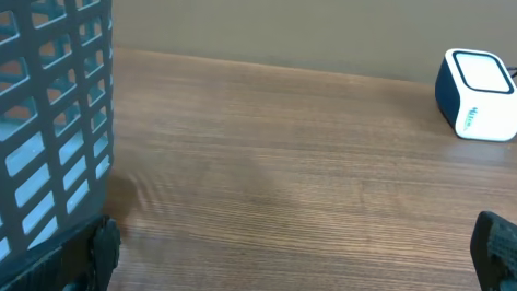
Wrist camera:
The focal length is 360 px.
how far to the grey basket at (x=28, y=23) from the fingertips
Measure in mm.
Answer:
168 millimetres
